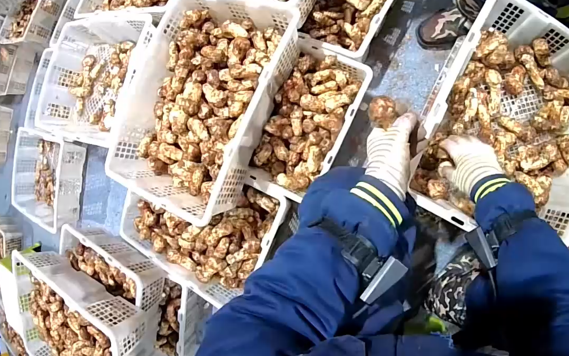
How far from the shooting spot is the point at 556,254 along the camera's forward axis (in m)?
0.272

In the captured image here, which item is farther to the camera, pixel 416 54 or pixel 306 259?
pixel 416 54

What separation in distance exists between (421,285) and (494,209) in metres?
0.505

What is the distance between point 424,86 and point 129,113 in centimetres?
80.7

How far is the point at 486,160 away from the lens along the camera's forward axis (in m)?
0.474

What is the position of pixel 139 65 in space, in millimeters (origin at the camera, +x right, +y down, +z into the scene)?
(-380, -279, 718)

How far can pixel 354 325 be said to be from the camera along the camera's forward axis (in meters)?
0.426

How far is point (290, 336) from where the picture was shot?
0.308 meters

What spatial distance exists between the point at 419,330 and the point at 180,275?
2.215 ft

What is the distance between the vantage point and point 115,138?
0.734m

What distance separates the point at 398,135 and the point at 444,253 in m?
0.576

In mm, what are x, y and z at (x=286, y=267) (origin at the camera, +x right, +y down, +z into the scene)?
(1, 100, 354)

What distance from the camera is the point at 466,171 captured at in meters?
0.479

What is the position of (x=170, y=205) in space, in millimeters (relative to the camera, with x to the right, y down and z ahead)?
(-248, 53, 665)

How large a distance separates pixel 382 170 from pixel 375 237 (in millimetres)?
88

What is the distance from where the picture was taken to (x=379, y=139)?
1.402 feet

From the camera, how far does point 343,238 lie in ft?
1.207

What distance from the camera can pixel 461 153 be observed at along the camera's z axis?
0.503m

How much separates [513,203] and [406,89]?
564mm
